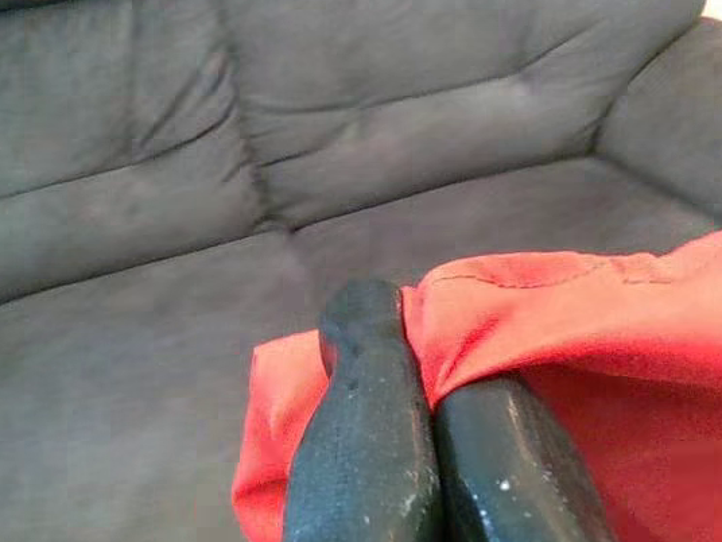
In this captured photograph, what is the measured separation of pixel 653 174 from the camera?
68.5 centimetres

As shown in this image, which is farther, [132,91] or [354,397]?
[132,91]

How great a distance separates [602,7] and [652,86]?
0.406ft

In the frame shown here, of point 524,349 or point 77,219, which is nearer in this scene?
point 524,349

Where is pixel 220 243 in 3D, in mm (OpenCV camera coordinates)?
(-184, -36, 725)

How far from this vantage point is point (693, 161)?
640 mm

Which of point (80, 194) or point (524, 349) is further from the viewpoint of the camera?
point (80, 194)

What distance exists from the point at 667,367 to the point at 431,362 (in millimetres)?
32

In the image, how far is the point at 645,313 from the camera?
71 millimetres

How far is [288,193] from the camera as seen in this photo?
74.0cm

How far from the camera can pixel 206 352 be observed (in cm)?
53.7

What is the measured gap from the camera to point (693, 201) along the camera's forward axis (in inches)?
24.89

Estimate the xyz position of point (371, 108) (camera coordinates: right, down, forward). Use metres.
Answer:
(0.013, -0.208, 0.713)

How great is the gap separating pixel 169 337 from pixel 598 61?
2.121 ft

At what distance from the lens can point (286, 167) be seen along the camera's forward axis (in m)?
0.728

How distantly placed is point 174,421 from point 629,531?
1.462 feet

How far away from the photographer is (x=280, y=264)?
26.44 inches

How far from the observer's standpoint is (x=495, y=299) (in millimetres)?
73

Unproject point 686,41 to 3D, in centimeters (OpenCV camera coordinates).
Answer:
(45.0, -31.8, 75.5)

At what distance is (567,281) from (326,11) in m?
0.679

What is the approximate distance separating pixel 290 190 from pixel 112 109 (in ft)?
0.755
